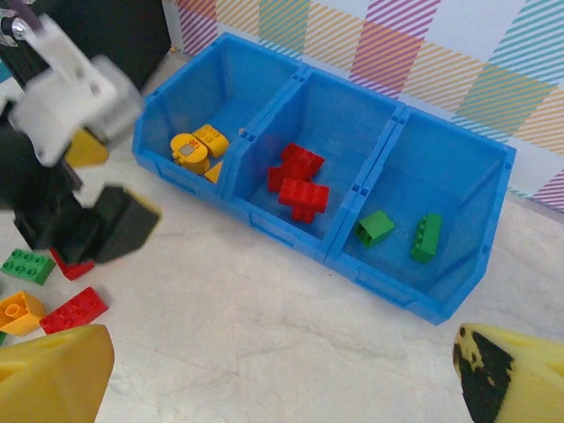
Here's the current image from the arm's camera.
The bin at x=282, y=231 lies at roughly four hundred thirty-seven millimetres from the camera.
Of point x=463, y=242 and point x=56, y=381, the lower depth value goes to point x=56, y=381.
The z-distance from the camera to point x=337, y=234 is three hundred ninety-eight millimetres.
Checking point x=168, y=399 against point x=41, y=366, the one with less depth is point x=41, y=366.
